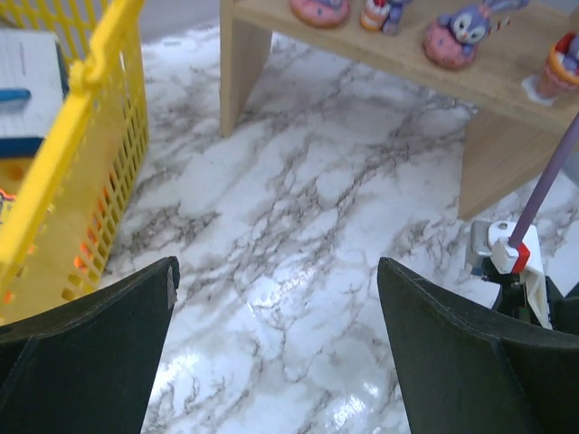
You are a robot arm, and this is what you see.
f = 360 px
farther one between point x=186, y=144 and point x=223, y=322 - point x=186, y=144
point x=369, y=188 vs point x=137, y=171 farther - point x=369, y=188
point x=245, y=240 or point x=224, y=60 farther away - point x=245, y=240
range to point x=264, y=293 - 44.9 centimetres
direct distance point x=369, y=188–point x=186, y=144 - 28.0 centimetres
